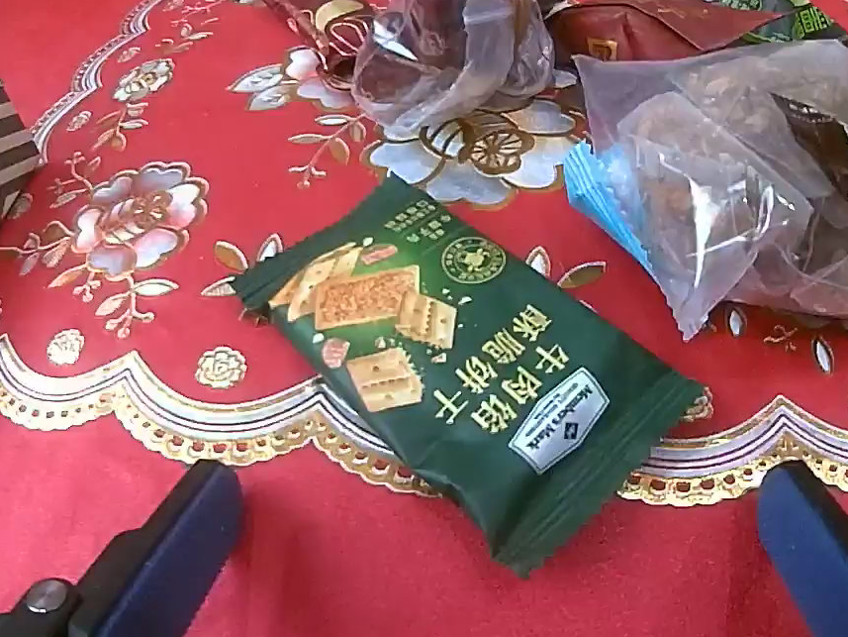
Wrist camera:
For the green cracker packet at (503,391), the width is 47 mm.
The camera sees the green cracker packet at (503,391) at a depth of 114 mm.
